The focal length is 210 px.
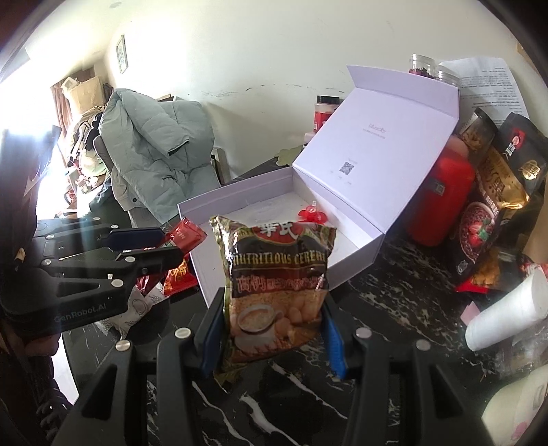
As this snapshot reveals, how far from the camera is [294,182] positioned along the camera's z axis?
399 mm

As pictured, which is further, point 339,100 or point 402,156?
point 339,100

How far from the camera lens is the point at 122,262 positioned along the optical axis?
108 millimetres

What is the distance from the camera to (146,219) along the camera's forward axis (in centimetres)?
74.7

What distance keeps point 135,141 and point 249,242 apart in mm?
820

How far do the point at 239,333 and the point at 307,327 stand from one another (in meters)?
0.033

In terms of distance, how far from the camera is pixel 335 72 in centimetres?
39.8

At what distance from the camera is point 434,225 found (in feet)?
0.847

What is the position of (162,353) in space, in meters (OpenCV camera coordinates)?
(-0.040, 0.043, 0.061)

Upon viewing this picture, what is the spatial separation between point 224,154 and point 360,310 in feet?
2.949

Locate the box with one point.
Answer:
(360, 247)

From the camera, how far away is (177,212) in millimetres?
758

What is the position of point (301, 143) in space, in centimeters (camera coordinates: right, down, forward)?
(9.4, -29.8, 61.5)

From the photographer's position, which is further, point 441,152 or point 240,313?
point 441,152

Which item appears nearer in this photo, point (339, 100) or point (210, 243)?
point (210, 243)

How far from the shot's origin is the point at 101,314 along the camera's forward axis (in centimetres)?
7.6

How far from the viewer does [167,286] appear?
0.858 feet

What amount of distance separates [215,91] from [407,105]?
2.477 ft

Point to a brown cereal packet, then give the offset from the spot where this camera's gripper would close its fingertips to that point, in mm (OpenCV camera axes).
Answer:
[274,292], offset (0, -11, -32)
